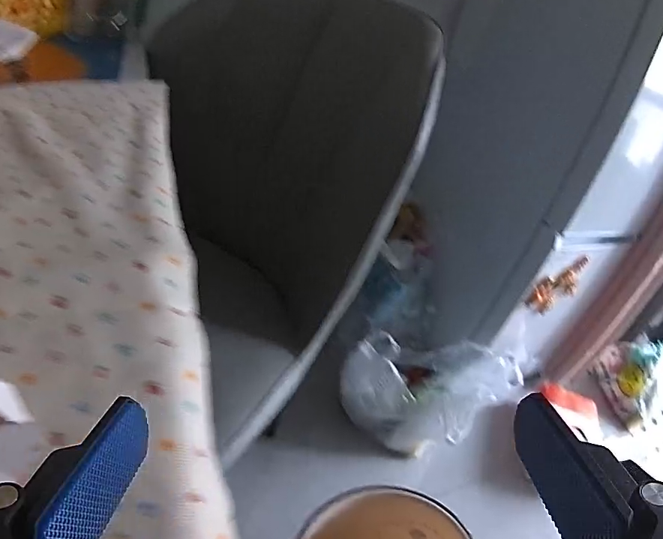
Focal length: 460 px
1. I want to know how far the counter at 28,256 is from the point at 191,303. I need it in centimeters. Answer in a sentence.
A straight line from the counter at 28,256 to the point at 191,303 would be 11.3 cm long.
2. How far is the point at 577,186 to the point at 555,331, in centimeters? Answer in a sentence.
Measured point to point, the point at 577,186 and the point at 555,331 are 52.8 cm apart.
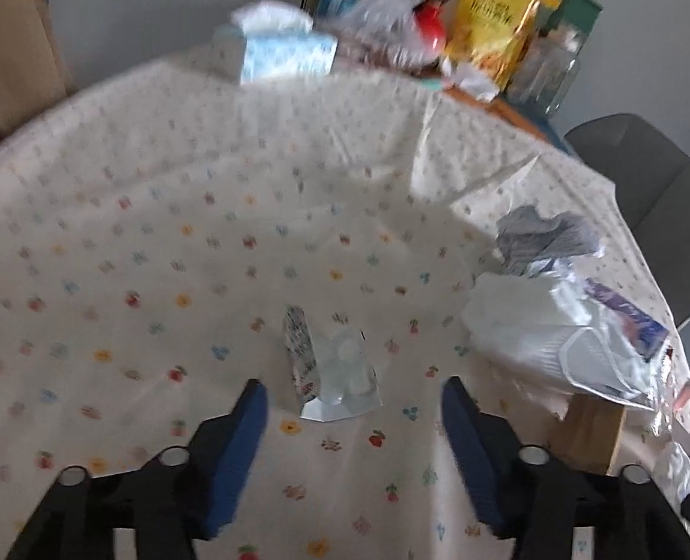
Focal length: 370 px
3. I want to know how far the flowered tablecloth at 113,268 is from the point at 172,422. I need it in centimeters. Answer in a sentence.
A straight line from the flowered tablecloth at 113,268 to the point at 172,422 would be 9.1 cm long.
4. How far is the point at 352,10 to the point at 265,46, in centimeters? Answer in a sentence.
Measured point to point, the point at 352,10 and the point at 265,46 are 26.7 cm apart.
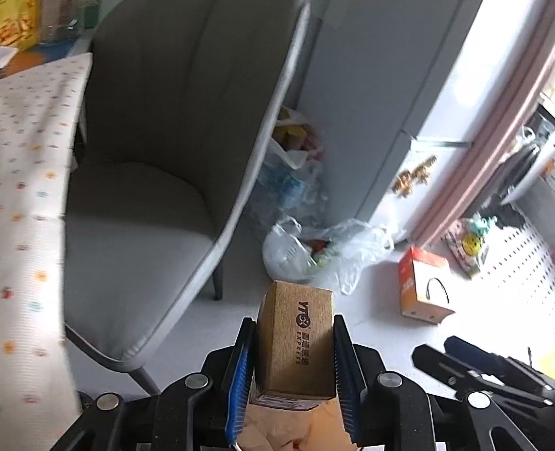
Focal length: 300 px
5. I want to know how far the point at 44,154 is from the point at 416,186. I need it in centimeters. Answer in a sentence.
A straight line from the point at 44,154 to the point at 416,186 would be 99.0 cm long.
6. How far is the point at 168,405 to the cardboard box at 295,344, in centimeters? Answer in a sentence.
Measured point to point, the point at 168,405 and the cardboard box at 295,344 are 5.1 cm apart.
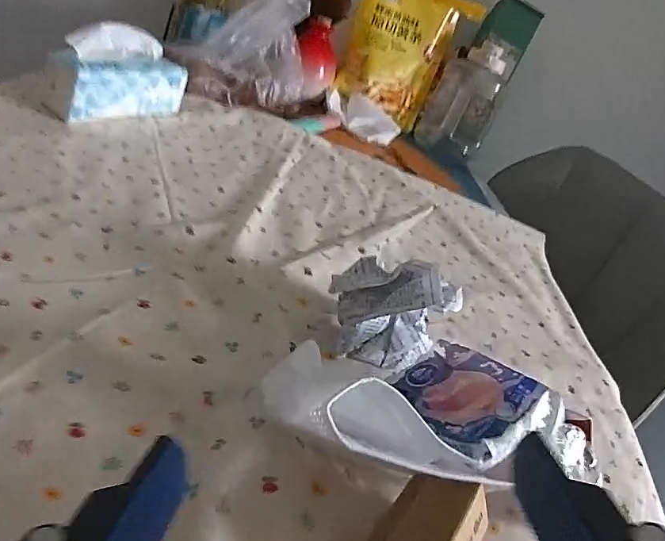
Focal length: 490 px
7. I want to know how far the crumpled printed paper at 392,301 is from the small brown cardboard box at 430,537. I need it in centimeters. Answer in a sentence.
A straight line from the crumpled printed paper at 392,301 to the small brown cardboard box at 430,537 would be 12.5 cm long.
8. How far is the tissue box at 115,82 to the point at 296,182, in centimeters? Answer in a sentence.
Measured point to point, the tissue box at 115,82 and the point at 296,182 are 20.9 cm apart.
